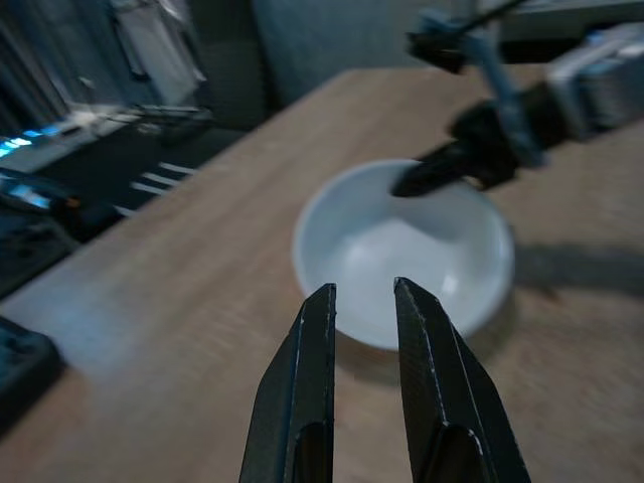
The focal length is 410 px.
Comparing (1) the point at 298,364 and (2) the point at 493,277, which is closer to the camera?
(1) the point at 298,364

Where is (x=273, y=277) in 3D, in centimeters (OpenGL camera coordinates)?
(-5.4, -3.8, -42.5)

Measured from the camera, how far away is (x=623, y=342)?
0.283 m

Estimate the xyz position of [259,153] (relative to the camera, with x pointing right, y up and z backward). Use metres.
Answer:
(-0.109, 0.143, -0.678)

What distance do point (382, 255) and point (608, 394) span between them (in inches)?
7.17

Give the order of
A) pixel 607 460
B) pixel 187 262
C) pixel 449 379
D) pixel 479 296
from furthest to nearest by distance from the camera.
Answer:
1. pixel 187 262
2. pixel 479 296
3. pixel 607 460
4. pixel 449 379

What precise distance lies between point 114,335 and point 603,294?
435 mm

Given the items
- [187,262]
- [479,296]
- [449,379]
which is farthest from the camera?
[187,262]

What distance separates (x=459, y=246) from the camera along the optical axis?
0.337 meters

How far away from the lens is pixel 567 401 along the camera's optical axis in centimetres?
25.7

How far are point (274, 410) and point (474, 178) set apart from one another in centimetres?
31.1

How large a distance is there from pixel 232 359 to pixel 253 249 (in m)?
0.159

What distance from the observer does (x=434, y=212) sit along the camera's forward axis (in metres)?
0.350

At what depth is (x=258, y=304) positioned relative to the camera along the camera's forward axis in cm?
39.6

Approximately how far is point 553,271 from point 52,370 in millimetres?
445

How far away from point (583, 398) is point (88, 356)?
1.332 ft

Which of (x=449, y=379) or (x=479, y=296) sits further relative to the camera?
(x=479, y=296)

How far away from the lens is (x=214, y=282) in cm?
43.9

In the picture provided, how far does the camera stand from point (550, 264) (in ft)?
1.167

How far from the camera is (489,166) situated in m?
0.298

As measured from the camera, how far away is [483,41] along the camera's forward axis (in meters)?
0.266

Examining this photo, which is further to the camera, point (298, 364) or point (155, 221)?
point (155, 221)

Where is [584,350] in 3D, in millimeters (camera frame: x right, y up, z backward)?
(180, -77, -284)
